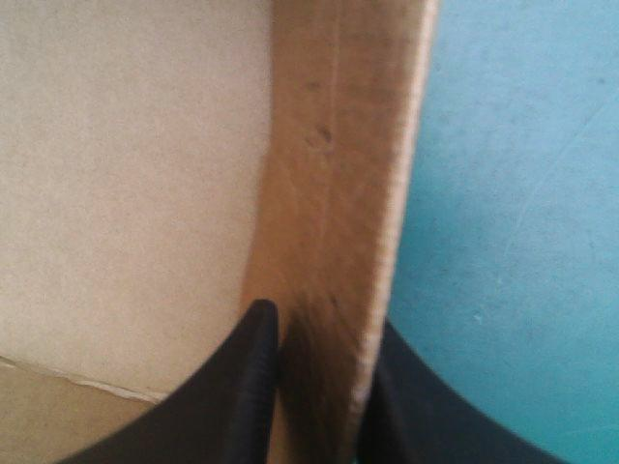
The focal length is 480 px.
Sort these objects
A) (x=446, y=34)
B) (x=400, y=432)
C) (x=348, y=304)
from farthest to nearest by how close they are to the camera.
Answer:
1. (x=446, y=34)
2. (x=348, y=304)
3. (x=400, y=432)

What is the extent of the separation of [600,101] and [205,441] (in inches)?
6.48

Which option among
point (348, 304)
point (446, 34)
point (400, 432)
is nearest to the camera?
point (400, 432)

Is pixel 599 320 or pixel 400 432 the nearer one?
pixel 400 432

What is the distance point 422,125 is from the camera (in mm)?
171

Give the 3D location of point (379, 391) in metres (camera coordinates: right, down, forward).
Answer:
(0.012, 0.031, 0.083)

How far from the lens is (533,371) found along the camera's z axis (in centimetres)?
18.3

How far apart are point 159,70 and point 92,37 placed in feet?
0.087

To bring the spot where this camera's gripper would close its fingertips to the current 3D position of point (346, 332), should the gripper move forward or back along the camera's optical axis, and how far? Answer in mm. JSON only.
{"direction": "back", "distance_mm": 27}

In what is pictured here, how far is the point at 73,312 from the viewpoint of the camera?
7.70 inches

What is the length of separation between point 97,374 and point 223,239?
9.1 centimetres

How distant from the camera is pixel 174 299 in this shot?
0.618 feet

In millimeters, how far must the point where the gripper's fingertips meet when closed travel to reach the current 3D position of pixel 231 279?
69

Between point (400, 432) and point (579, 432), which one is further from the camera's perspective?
point (579, 432)

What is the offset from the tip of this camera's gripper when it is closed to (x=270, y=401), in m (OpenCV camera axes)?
(-0.010, 0.011, -0.015)

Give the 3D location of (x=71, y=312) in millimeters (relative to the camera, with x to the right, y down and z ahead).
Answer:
(-96, 42, 196)

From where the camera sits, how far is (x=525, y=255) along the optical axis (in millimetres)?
175

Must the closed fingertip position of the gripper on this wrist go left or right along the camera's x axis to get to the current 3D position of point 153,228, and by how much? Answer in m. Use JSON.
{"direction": "left", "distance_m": 0.061}

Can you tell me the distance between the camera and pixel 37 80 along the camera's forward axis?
6.95 inches

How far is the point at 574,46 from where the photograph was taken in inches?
6.35

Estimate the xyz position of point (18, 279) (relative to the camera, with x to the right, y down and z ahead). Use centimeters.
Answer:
(-11.7, 2.8, 19.5)

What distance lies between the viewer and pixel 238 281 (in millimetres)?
183

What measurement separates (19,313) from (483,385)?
0.188 m

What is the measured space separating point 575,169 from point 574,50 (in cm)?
4.0

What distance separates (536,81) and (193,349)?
0.162 metres

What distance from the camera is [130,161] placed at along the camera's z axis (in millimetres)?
179
